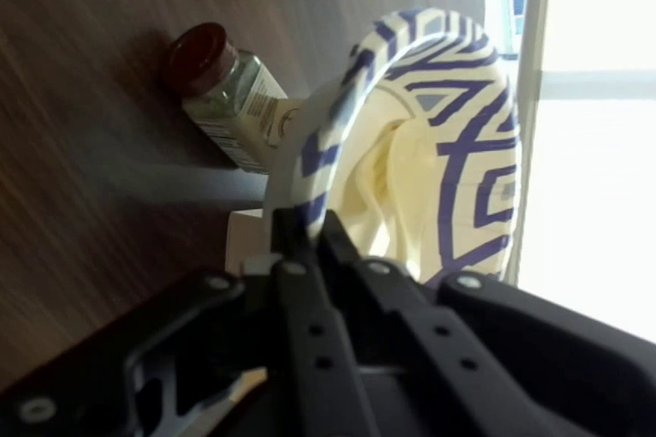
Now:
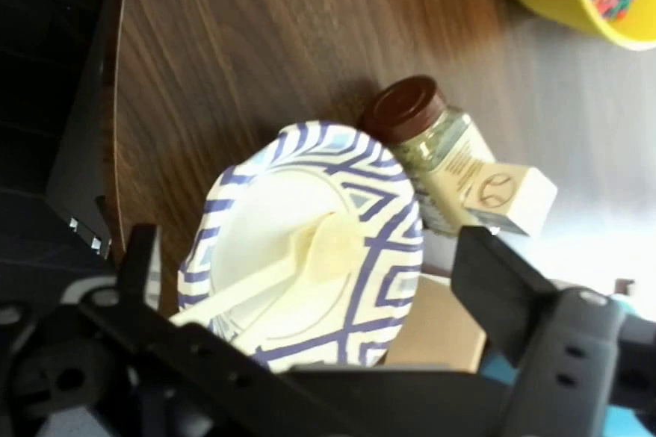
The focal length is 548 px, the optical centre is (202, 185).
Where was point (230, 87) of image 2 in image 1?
[10, 63]
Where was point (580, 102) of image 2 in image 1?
[341, 26]
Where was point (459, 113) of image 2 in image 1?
[250, 56]
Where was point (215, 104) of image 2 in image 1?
out of view
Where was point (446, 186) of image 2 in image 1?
[250, 128]
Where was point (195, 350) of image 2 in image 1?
on the gripper
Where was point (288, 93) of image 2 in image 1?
[78, 59]
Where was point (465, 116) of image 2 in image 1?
[255, 57]
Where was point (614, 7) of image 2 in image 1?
out of view
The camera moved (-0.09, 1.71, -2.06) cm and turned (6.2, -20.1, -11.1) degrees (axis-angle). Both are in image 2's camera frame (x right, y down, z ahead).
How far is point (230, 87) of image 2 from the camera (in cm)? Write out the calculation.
In image 1: (10, 63)
Lens distortion: small
With the camera's turn undone = (10, 63) rotated by (-6.2, 20.1, 11.1) degrees = (230, 114)
Parallax in y = 114 - 87 = 27 px
Pixels from centre = 114 - 185 = -71 px
Depth = (focal length · move down - pixels from centre · move ahead) / parallax = (548 · 1.71 - (-71) · (-2.06)) / 27 = (937.08 - 146.26) / 27 = 790.82 / 27 = 29.3 cm
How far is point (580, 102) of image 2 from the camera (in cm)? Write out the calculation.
In image 1: (341, 26)
Lens distortion: small
With the camera's turn undone = (341, 26) rotated by (-6.2, 20.1, 11.1) degrees = (597, 121)
Parallax in y = 121 - 102 = 19 px
Pixels from centre = 121 - 185 = -64 px
Depth = (focal length · move down - pixels from centre · move ahead) / parallax = (548 · 1.71 - (-64) · (-2.06)) / 19 = (937.08 - 131.84) / 19 = 805.24 / 19 = 42.4 cm
